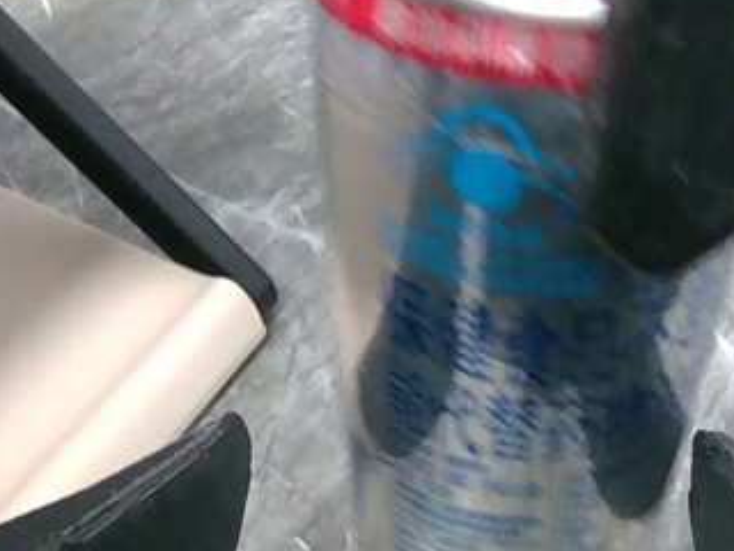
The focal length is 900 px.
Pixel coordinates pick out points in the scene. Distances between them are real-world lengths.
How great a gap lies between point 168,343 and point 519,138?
24.9 centimetres

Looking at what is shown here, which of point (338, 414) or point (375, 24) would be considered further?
point (338, 414)

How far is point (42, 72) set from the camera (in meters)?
0.318

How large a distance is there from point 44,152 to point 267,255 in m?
0.129

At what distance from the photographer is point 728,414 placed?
0.987 feet

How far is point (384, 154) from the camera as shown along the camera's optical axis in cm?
9.1

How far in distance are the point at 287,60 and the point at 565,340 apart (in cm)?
39.4

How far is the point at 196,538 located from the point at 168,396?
0.606 feet

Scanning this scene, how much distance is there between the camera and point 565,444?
10.5cm

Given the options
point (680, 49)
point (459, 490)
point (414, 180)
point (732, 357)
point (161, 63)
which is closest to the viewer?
point (680, 49)

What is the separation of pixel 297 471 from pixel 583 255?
9.12 inches

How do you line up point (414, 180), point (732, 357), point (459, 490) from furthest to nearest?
point (732, 357) → point (459, 490) → point (414, 180)

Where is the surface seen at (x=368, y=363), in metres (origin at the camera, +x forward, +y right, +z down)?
(0.111, 0.000, 0.011)

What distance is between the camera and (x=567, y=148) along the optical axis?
0.266 feet

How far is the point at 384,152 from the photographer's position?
0.297 feet

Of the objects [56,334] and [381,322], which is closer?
[381,322]

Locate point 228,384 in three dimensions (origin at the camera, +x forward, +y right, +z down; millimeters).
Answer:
(333, -49, 40)

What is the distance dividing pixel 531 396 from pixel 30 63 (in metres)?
0.264

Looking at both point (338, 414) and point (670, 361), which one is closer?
point (670, 361)

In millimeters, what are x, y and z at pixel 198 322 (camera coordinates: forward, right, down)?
(320, -57, 17)

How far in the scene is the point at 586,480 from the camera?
110 mm

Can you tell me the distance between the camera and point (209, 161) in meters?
0.420

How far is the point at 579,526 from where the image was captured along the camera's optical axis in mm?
116
